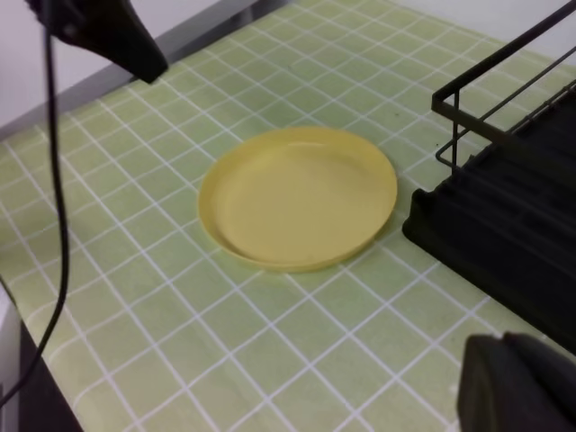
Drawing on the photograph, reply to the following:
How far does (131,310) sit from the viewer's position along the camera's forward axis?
0.45 meters

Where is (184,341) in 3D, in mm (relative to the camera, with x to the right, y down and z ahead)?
(-72, 84, 420)

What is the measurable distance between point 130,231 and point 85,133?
0.17m

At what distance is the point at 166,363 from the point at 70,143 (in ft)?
1.01

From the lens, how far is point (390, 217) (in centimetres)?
48.1

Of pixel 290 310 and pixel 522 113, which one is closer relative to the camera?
pixel 290 310

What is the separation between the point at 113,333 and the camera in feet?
1.42

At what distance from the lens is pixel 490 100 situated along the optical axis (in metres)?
0.57

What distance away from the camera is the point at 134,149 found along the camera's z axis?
581 millimetres

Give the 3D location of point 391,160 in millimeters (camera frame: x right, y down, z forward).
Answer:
(109, -69, 529)

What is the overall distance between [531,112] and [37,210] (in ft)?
1.63

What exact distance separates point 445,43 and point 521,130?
7.26 inches

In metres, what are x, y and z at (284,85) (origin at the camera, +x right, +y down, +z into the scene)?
(0.007, -0.168, 0.630)

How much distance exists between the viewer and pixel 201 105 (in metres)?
0.62

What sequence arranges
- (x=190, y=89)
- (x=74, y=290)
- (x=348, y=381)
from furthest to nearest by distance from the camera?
(x=190, y=89) → (x=74, y=290) → (x=348, y=381)

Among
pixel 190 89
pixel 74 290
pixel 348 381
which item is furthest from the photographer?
pixel 190 89

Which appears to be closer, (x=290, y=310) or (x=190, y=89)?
(x=290, y=310)

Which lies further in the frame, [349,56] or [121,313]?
[349,56]

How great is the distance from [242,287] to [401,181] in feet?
0.60

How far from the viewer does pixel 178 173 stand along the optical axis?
21.63 inches

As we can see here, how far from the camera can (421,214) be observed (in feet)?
1.46

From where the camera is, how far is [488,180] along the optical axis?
47.8 cm

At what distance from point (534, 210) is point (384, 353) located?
180 millimetres
